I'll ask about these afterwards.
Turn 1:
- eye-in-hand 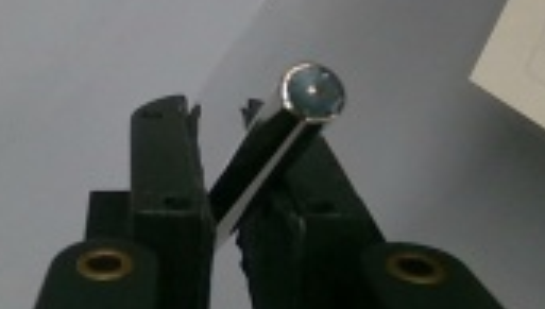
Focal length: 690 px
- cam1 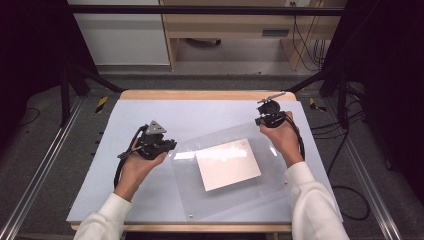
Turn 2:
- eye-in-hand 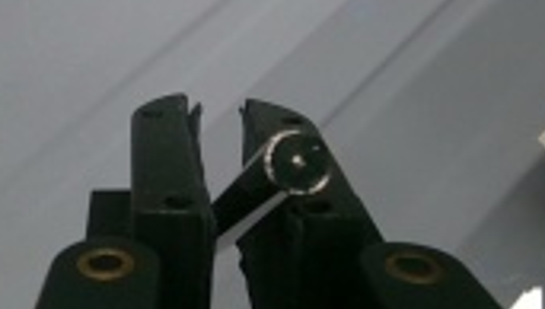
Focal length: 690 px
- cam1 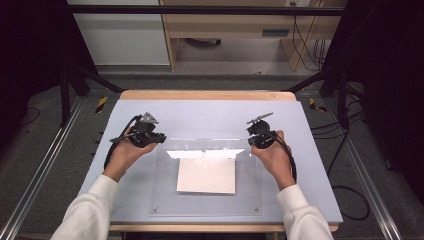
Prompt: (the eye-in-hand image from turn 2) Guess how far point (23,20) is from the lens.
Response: 19.1 cm.

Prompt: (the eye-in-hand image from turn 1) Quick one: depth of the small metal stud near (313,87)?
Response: 8.2 cm.

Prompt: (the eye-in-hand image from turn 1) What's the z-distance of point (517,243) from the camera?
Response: 22.2 cm.

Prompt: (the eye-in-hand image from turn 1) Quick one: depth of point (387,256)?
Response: 7.8 cm.

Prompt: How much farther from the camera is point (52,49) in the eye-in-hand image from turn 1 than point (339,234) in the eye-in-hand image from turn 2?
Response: 14.6 cm.

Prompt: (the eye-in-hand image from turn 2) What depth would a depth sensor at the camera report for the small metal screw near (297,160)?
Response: 8.9 cm.

